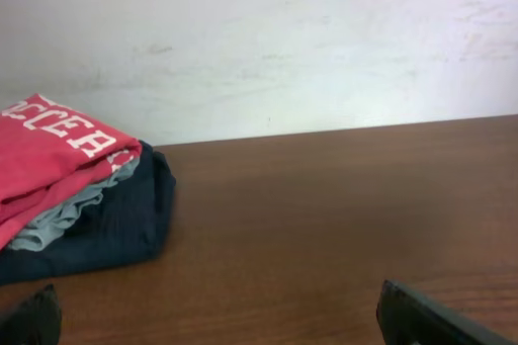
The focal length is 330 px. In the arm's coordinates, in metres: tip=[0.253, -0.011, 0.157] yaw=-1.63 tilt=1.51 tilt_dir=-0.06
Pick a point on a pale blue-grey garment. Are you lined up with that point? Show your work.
Pale blue-grey garment: pixel (46, 228)
Spot straight below the gripper: below the picture
Gap right in the picture: about -0.176 m
Gap up in the picture: about 0.189 m
Picture right, in the arm's axes = (cos(yaw), sin(yaw)) = (cos(-1.63), sin(-1.63)) = (-0.059, -0.998)
Picture up, in the arm's axes = (-sin(yaw), cos(yaw)) = (0.998, -0.059)
Move = gap right * picture right + gap up * picture up = -0.176 * (-0.059, -0.998) + 0.189 * (0.998, -0.059) = (0.199, 0.164) m
Goal = tip + move = (0.253, -0.011) + (0.199, 0.164) = (0.452, 0.153) m
Distance to move = sqrt(0.199^2 + 0.164^2) = 0.258 m
Lined up (within 0.02 m)? 0.258 >= 0.02, so no
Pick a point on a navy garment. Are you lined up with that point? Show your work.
Navy garment: pixel (115, 237)
Spot straight below the gripper: below the picture
Gap right in the picture: about -0.115 m
Gap up in the picture: about 0.199 m
Picture right, in the arm's axes = (cos(yaw), sin(yaw)) = (cos(-1.63), sin(-1.63)) = (-0.059, -0.998)
Picture up, in the arm's axes = (-sin(yaw), cos(yaw)) = (0.998, -0.059)
Move = gap right * picture right + gap up * picture up = -0.115 * (-0.059, -0.998) + 0.199 * (0.998, -0.059) = (0.205, 0.103) m
Goal = tip + move = (0.253, -0.011) + (0.205, 0.103) = (0.458, 0.092) m
Distance to move = sqrt(0.205^2 + 0.103^2) = 0.229 m
Lined up (within 0.02 m)? 0.229 >= 0.02, so no
